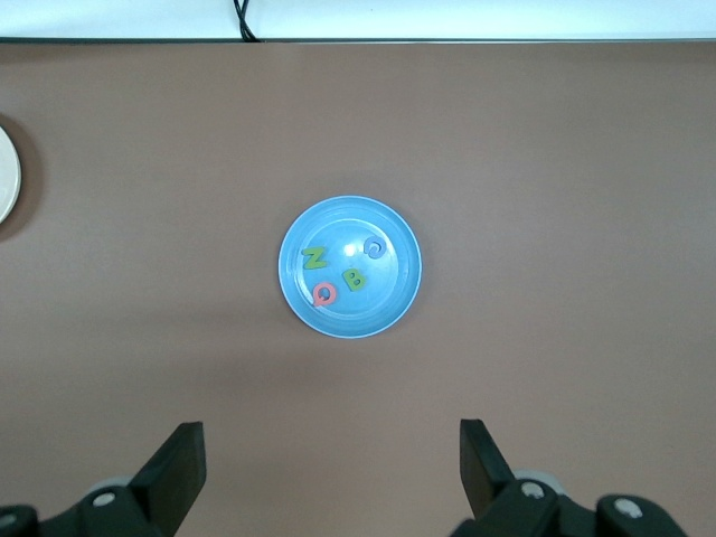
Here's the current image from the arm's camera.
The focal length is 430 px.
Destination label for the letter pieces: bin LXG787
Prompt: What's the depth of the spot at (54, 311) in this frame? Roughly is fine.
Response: The z-distance from the camera to the spot at (54, 311) is 0.63 m.

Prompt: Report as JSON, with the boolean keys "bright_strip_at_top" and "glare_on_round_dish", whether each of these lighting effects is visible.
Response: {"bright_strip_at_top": true, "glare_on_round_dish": true}

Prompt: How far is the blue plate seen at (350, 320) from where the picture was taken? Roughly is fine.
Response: The z-distance from the camera to the blue plate seen at (350, 320) is 0.62 m.

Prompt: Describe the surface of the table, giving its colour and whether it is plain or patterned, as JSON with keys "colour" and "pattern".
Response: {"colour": "brownish beige", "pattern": "plain"}

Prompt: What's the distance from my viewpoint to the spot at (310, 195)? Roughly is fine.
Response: The camera sees the spot at (310, 195) at a depth of 0.63 m.

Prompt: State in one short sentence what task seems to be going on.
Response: A two-fingered robot gripper seems to be positioned for handling the small letters or the dish they are on.

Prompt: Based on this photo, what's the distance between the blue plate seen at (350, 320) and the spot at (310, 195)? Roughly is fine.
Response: From the blue plate seen at (350, 320) to the spot at (310, 195) it is 0.19 m.

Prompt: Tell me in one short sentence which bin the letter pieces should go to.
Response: The letter pieces should go to bin LXG787.

